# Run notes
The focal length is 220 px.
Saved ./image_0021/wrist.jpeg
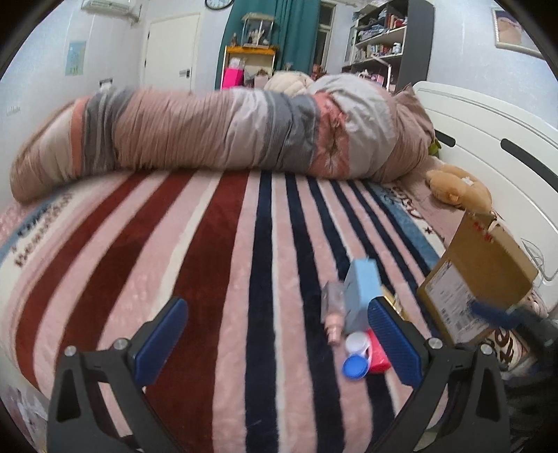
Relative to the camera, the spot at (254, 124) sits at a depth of 49.1 cm.
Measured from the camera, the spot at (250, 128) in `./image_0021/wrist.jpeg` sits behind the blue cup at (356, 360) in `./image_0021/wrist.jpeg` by 29.0 cm.
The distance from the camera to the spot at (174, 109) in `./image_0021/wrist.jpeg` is 42.6 cm.
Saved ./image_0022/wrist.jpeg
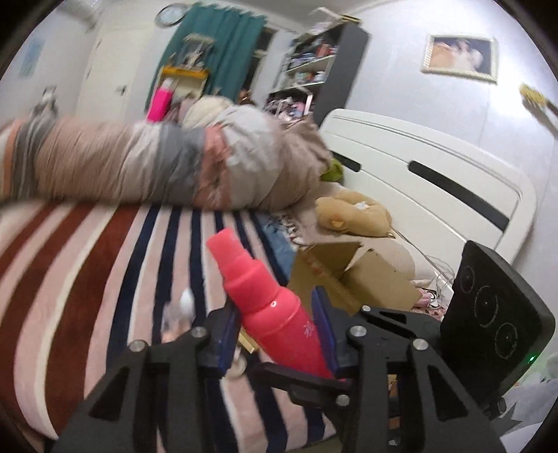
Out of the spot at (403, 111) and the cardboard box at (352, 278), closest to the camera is the cardboard box at (352, 278).
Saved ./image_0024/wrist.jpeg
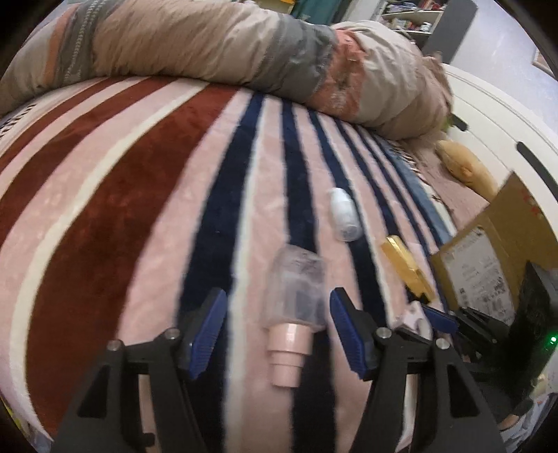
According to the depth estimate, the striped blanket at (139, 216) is 13.6 cm from the camera.
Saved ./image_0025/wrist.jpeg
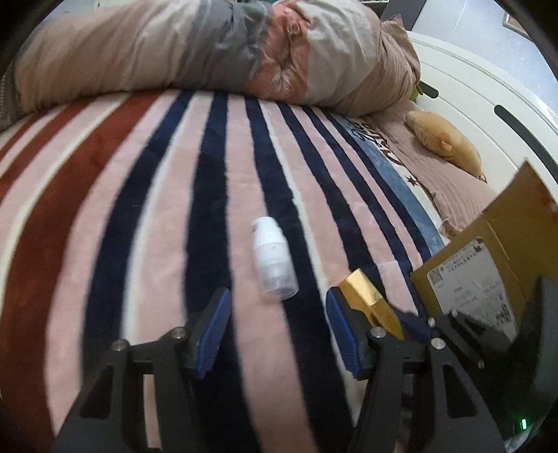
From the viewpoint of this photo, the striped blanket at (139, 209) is 14.7 cm away.
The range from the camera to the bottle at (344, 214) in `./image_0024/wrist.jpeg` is 19.9 cm.
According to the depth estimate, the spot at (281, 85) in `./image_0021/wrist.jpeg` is 158.6 cm from the camera.
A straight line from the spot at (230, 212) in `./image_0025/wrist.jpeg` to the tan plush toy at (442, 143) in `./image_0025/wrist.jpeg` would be 47.2 cm long.
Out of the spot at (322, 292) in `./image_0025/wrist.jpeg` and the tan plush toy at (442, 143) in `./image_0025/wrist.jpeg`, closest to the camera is the spot at (322, 292) in `./image_0025/wrist.jpeg`.
